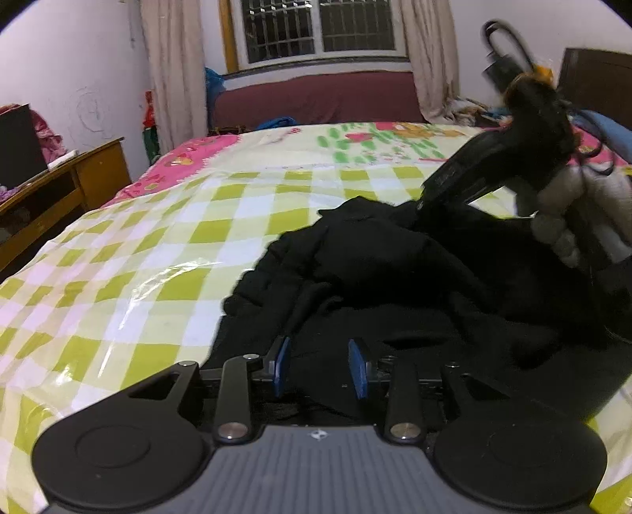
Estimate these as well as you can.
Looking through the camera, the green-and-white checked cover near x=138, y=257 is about 1.2ft away.
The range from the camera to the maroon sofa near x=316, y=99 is 6.3ft.
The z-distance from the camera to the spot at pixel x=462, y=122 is 5.8ft.
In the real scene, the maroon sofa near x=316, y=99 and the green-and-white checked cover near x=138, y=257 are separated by 6.6ft, point to point.
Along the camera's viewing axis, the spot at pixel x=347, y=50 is 6.1ft out.
